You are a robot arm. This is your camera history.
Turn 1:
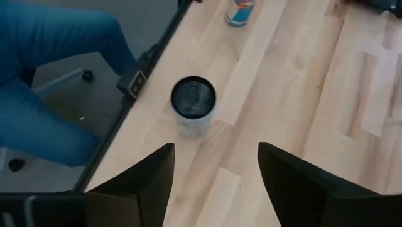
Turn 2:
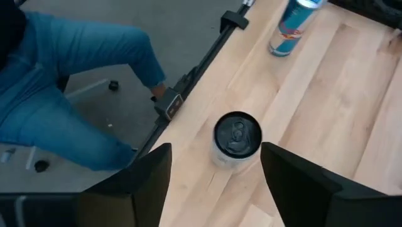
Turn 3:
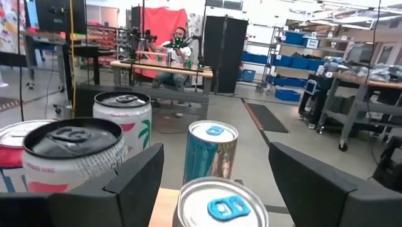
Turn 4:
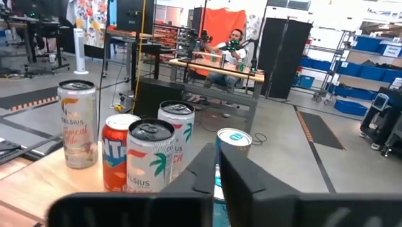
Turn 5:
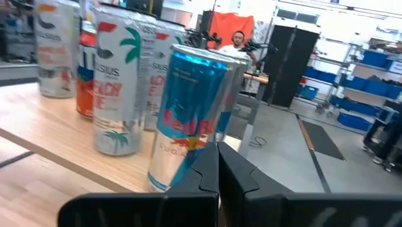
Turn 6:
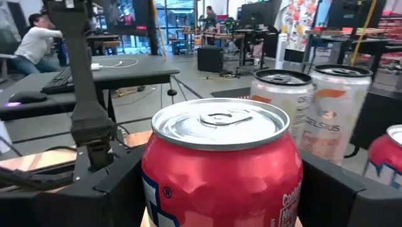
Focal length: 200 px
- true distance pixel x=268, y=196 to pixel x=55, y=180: 55 centimetres
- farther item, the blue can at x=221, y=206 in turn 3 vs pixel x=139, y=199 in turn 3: the blue can at x=221, y=206 in turn 3
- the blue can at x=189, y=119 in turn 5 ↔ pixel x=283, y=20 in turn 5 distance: 510 centimetres
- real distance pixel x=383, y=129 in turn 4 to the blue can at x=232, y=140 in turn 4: 386 centimetres
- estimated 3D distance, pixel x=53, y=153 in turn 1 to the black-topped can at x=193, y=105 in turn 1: 72 centimetres
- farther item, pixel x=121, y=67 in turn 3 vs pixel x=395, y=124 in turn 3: pixel x=395, y=124 in turn 3
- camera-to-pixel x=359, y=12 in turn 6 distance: 206 centimetres
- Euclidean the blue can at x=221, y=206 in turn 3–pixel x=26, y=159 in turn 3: 11 centimetres
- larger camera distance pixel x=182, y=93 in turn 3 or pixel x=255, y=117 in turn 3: pixel x=255, y=117 in turn 3
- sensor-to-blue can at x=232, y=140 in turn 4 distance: 29 centimetres
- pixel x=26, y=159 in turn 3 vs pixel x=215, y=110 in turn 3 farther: pixel x=215, y=110 in turn 3
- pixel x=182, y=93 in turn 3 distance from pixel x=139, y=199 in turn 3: 263 centimetres
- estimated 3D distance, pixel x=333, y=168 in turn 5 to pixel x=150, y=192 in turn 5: 291 centimetres
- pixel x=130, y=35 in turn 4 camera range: 292 centimetres
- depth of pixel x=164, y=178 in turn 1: 8 centimetres
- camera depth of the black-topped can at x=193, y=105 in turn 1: 24 centimetres
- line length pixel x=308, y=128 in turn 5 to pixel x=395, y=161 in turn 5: 123 centimetres
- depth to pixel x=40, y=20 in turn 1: 62 centimetres
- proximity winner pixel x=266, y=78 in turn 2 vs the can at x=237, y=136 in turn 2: the can at x=237, y=136 in turn 2
